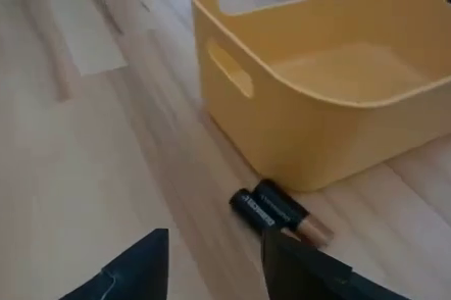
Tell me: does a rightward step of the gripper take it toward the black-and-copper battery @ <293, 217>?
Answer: yep
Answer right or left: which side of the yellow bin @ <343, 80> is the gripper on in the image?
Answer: left
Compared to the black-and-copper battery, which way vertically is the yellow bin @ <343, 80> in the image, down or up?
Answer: up
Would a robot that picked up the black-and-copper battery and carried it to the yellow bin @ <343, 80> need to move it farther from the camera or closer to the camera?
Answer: farther
